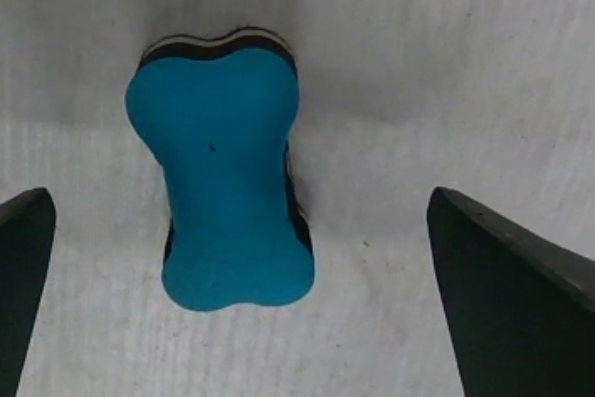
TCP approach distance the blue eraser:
0.7in
